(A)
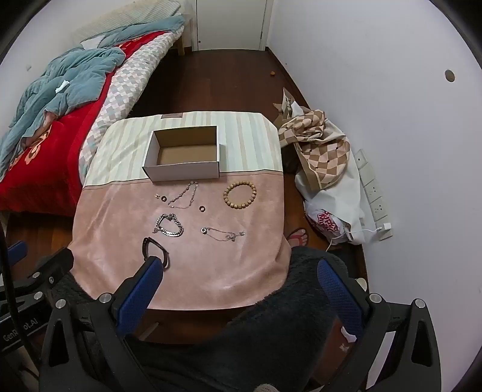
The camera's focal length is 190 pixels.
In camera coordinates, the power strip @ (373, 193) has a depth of 690 millimetres.
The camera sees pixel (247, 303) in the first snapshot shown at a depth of 348 millimetres.
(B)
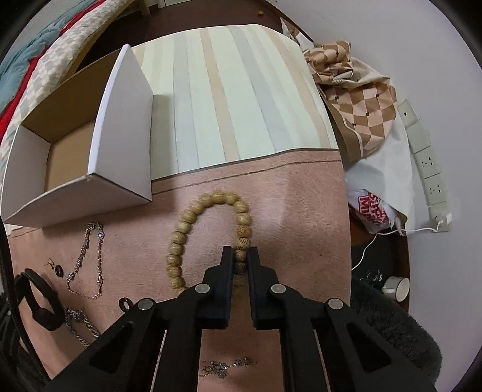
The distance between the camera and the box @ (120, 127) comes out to 91 millimetres.
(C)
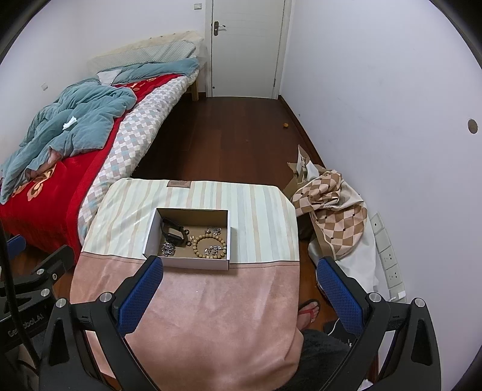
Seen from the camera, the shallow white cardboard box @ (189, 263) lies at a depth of 366 millimetres.
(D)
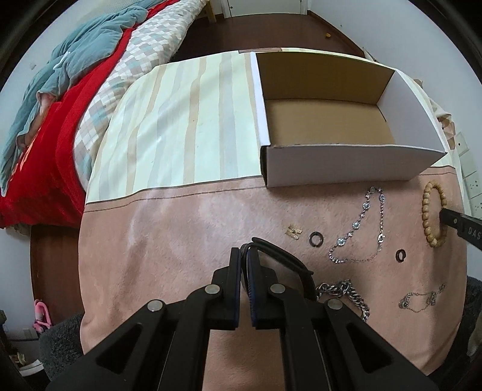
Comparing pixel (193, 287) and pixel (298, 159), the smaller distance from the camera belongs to pixel (298, 159).
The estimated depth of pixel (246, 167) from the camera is 178 millimetres.
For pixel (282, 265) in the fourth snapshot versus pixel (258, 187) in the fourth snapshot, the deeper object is pixel (258, 187) in the fourth snapshot.
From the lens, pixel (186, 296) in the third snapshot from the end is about 74 millimetres away.
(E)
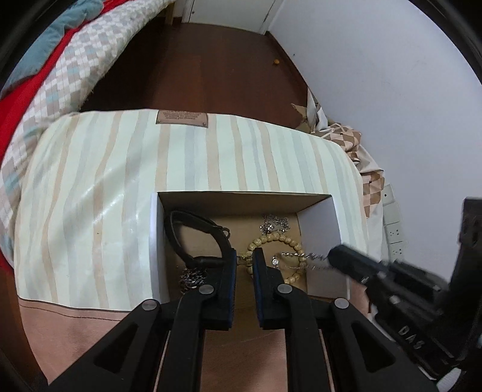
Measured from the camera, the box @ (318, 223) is 204 millimetres away.
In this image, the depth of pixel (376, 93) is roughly 595 millimetres.
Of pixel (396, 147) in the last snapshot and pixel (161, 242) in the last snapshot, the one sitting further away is pixel (396, 147) in the last snapshot.
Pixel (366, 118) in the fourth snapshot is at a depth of 175 millimetres.
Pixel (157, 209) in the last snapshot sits 126 millimetres from the camera.
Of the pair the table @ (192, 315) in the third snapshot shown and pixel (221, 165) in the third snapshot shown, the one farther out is pixel (221, 165) in the third snapshot shown.
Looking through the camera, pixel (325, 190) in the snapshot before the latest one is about 162 millimetres away.
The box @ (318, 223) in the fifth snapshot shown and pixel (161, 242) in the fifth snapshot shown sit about 169 millimetres from each other.
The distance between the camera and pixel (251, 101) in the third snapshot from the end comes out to 2040 millimetres.
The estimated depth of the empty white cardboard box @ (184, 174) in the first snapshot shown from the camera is 427 millimetres.
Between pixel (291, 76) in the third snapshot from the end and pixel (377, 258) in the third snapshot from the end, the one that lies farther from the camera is pixel (291, 76) in the third snapshot from the end.
